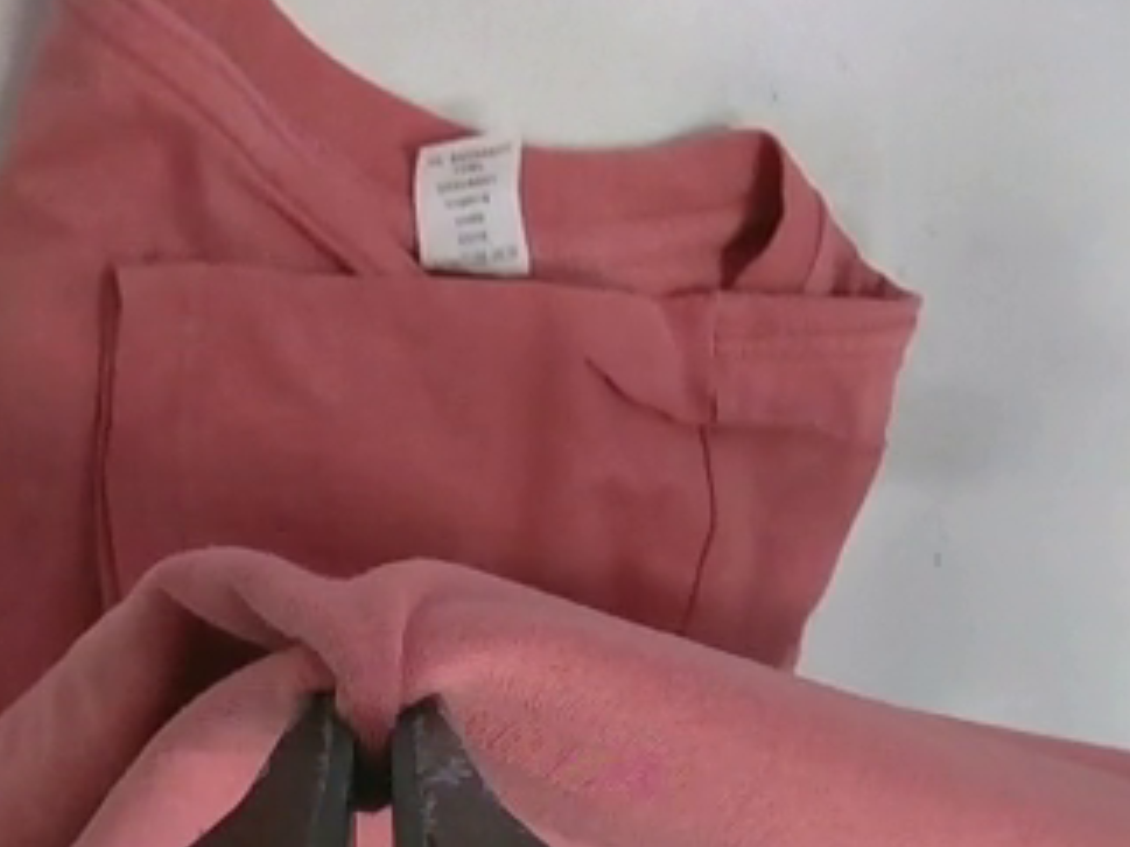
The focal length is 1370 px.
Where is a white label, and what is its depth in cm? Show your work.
Position in the image: (463, 180)
Endpoints: (464, 141), (475, 271)
Size in pixels = √((475 − 464)² + (271 − 141)²) = 130 px
Physical size ≈ 2.9 cm
Distance from the camera = focal length × physical size / size in pixels = 1370 × 2.9 / 130 = 30.6 cm
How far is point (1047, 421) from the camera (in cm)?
47.0
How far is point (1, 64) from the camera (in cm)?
25.3
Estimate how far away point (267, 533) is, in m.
0.300
